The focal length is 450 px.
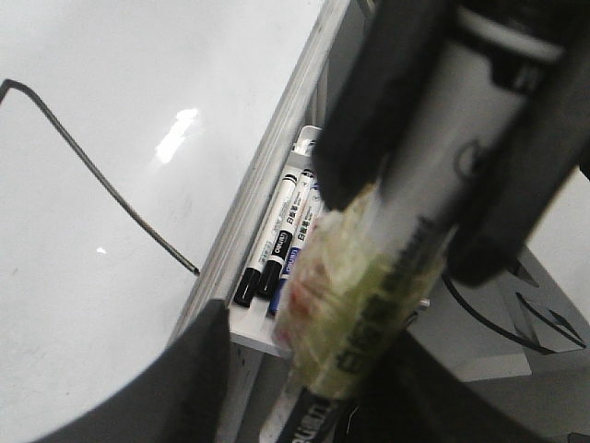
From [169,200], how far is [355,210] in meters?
0.169

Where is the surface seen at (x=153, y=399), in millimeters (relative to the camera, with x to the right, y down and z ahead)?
(-22, 30, 70)

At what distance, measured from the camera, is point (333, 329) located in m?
0.082

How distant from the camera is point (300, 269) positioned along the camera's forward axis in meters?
0.091

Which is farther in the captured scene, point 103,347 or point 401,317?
point 103,347

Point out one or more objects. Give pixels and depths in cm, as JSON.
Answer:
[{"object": "marker", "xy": [387, 278], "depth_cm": 7.3}]

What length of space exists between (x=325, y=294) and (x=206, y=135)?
188 mm

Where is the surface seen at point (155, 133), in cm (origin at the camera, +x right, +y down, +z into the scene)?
(-7.1, -3.5, 23.1)

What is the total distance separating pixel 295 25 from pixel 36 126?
199 mm

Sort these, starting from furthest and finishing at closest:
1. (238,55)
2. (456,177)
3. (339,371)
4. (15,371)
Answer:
1. (238,55)
2. (15,371)
3. (339,371)
4. (456,177)

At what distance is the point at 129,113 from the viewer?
22.4 centimetres

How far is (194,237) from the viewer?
0.755ft

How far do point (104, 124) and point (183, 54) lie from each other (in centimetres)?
6.7

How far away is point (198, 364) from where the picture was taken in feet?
0.264

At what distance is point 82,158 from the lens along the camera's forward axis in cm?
20.3

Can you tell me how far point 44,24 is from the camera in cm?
20.7

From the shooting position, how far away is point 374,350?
84mm

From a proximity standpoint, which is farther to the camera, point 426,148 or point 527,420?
point 527,420
